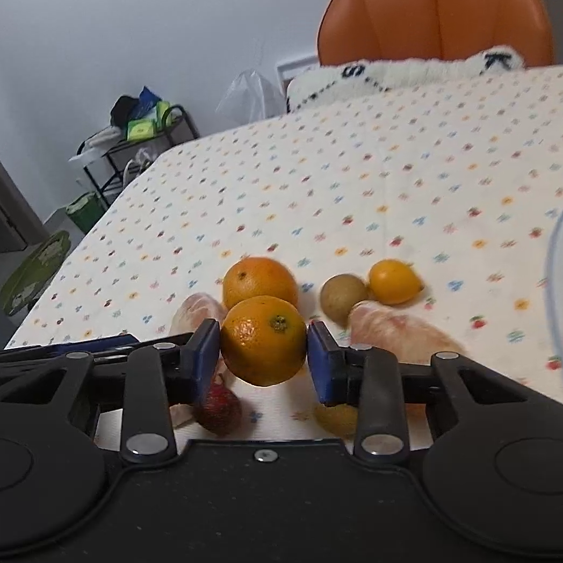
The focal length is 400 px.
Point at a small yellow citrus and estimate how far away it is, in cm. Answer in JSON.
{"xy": [395, 281], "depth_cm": 19.7}
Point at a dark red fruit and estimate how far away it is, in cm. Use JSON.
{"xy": [219, 408], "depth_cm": 17.4}
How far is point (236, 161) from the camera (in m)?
0.433
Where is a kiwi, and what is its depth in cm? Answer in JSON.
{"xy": [343, 297], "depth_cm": 19.9}
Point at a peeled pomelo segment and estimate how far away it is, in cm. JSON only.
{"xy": [405, 335], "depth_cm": 15.4}
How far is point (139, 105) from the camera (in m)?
1.796
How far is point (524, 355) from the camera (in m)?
0.150
